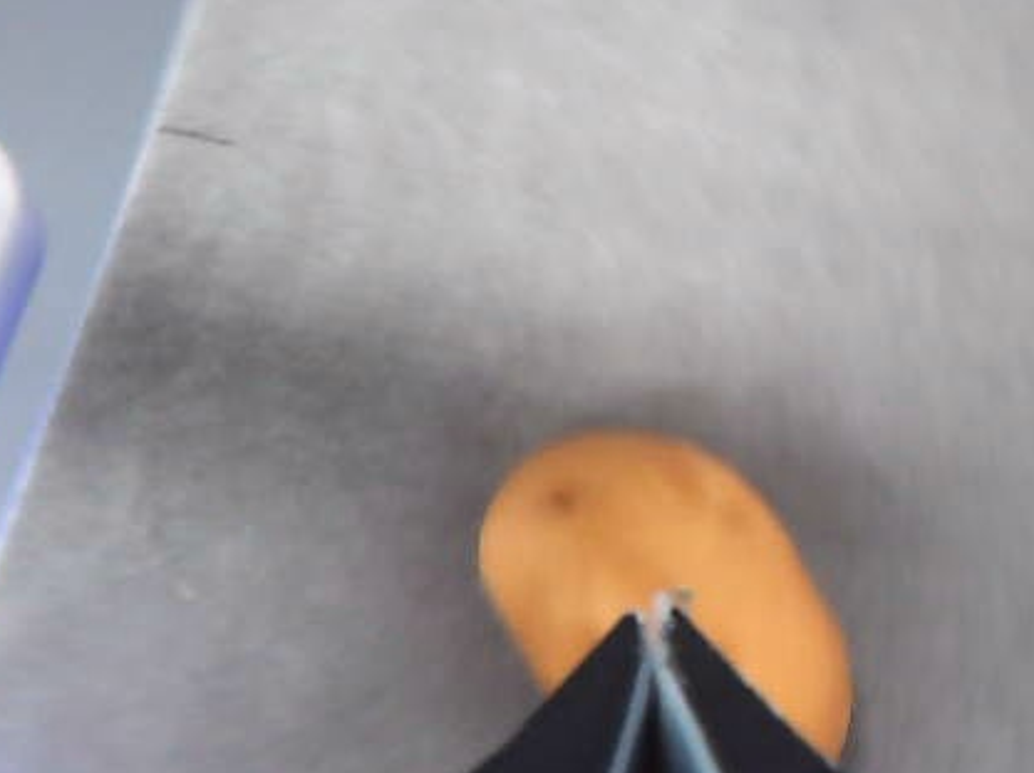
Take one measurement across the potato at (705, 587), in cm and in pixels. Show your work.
True size ≈ 7.5 cm
Endpoints: (480, 536), (833, 616)
Size in pixels = sqrt((833 - 480)^2 + (616 - 536)^2) = 362 px
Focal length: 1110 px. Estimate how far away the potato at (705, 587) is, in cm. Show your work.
Distance from the camera = focal length * true size / size in pixels = 1110 * 7.5 / 362 = 23.0 cm
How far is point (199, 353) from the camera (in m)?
0.273
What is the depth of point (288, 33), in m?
0.308
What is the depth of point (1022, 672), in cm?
27.4
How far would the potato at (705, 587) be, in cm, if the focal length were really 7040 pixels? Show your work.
Distance from the camera = focal length * true size / size in pixels = 7040 * 7.5 / 362 = 145.9 cm
